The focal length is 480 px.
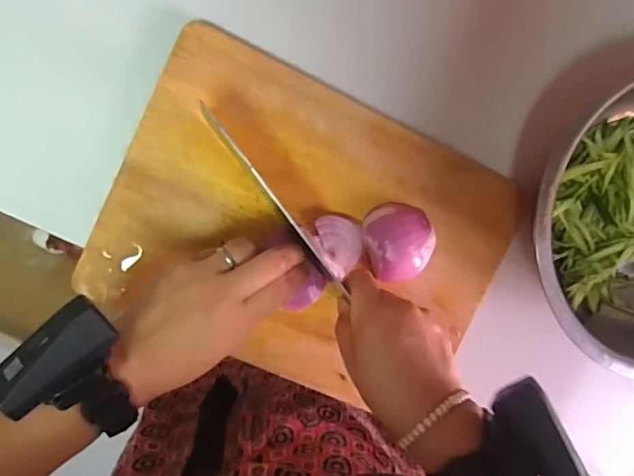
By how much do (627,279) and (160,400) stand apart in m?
0.506

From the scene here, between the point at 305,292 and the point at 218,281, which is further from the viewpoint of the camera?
the point at 305,292

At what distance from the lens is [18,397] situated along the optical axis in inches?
10.25

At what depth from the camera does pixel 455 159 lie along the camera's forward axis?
428mm

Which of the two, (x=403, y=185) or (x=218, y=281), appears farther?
(x=403, y=185)

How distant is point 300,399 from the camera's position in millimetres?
483

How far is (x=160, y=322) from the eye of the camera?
326mm

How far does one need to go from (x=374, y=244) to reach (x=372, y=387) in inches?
5.02

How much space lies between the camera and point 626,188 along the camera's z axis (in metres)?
0.451

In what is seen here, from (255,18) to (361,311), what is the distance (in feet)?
1.533

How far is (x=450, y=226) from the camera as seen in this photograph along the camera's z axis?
0.442 meters

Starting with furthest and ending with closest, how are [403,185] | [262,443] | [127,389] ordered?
[403,185]
[262,443]
[127,389]

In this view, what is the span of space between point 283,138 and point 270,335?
0.583ft

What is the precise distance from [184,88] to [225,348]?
21.7 centimetres

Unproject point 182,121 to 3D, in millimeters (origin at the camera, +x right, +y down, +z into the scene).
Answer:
(-113, -98, 405)

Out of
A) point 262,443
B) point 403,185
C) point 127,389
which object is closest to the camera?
point 127,389

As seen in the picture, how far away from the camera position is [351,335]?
358 mm

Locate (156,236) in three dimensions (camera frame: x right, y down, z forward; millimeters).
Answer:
(-139, -1, 418)

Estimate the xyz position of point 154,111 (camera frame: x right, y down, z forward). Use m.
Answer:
(-0.135, -0.105, 0.400)

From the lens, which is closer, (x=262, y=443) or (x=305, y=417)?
(x=262, y=443)

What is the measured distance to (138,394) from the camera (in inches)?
12.55

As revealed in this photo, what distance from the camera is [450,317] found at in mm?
461

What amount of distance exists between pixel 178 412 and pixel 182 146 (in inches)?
10.77
